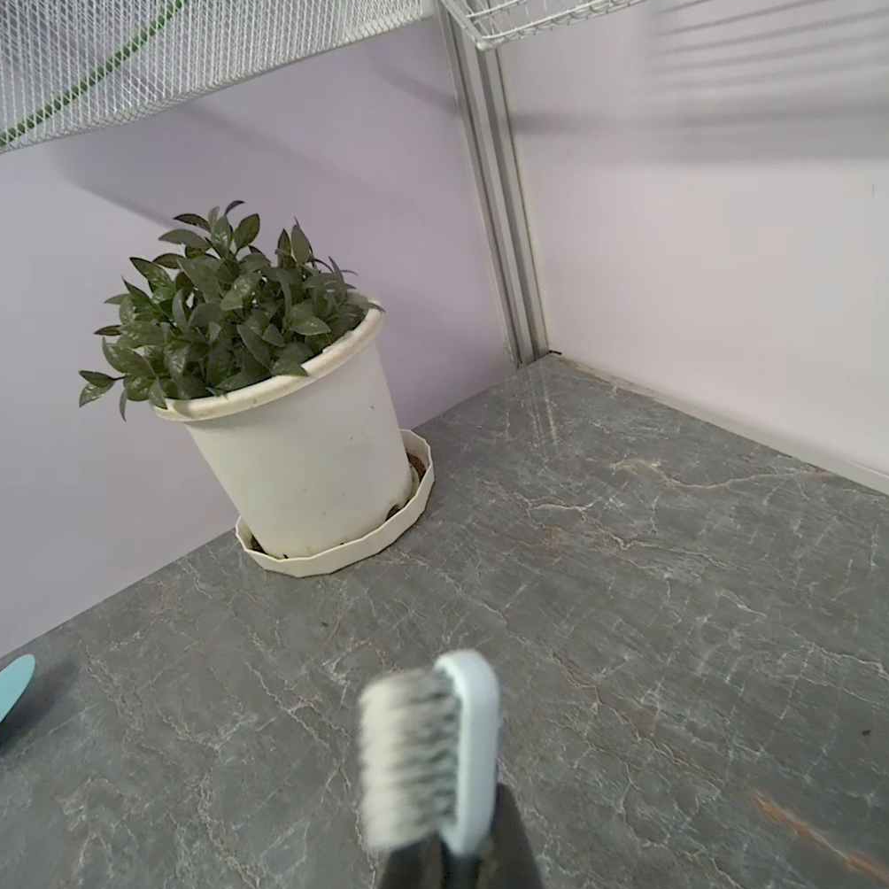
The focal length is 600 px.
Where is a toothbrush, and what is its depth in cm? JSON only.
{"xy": [425, 711], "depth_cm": 7.8}
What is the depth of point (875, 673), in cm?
26.9
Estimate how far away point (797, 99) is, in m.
0.323
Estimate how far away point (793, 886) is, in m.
0.217
